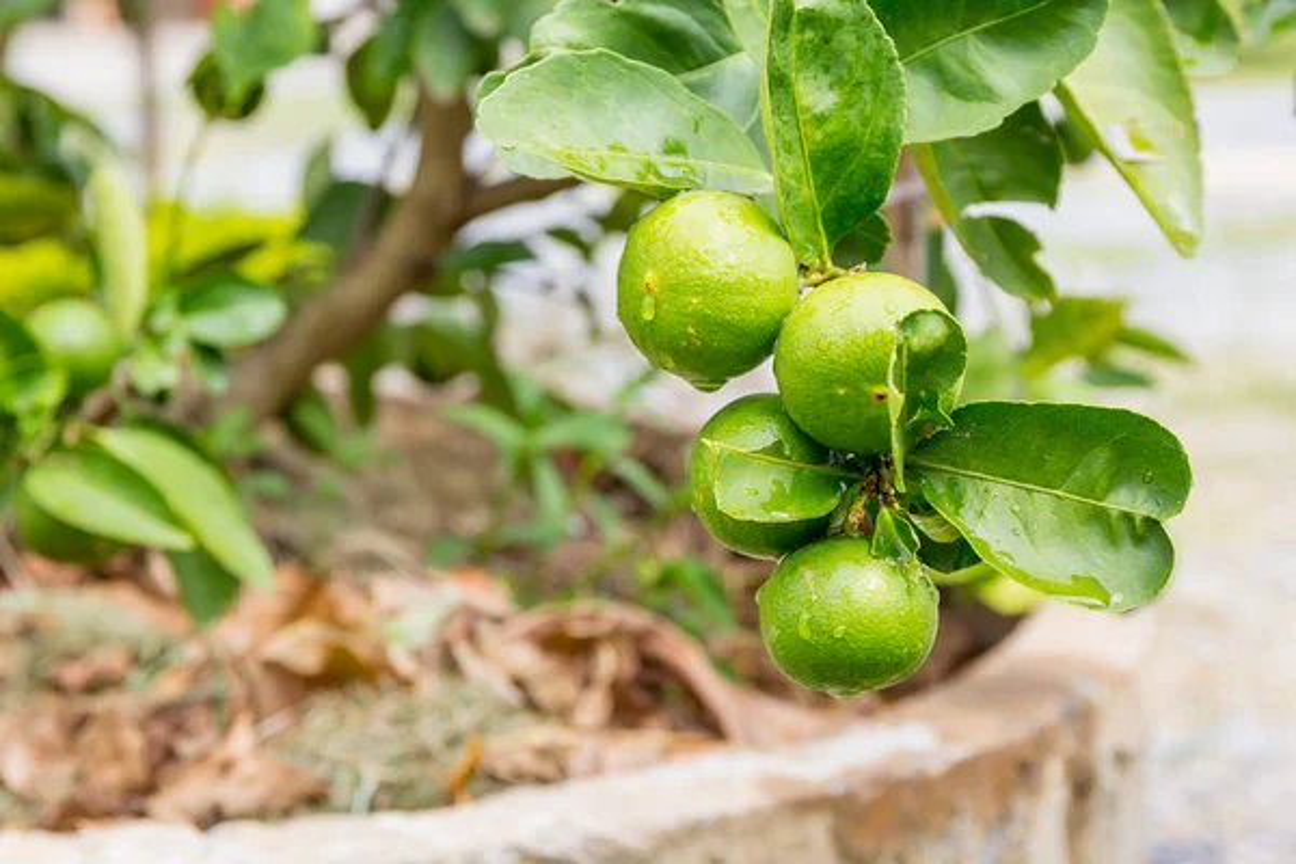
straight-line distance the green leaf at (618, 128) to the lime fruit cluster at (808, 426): 3.3 inches.
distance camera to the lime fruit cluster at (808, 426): 19.8 inches.
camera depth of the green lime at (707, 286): 19.7 inches.
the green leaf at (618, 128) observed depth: 20.3 inches.
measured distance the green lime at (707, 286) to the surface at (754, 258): 0.6 inches.
